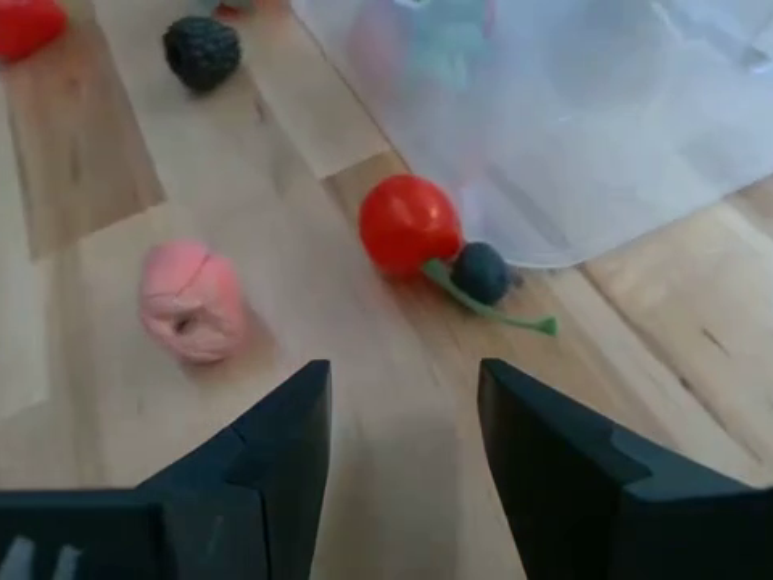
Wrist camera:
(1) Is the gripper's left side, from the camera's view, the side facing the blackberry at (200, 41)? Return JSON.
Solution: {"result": "yes"}
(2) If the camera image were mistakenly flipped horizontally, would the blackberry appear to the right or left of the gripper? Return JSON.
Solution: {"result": "right"}
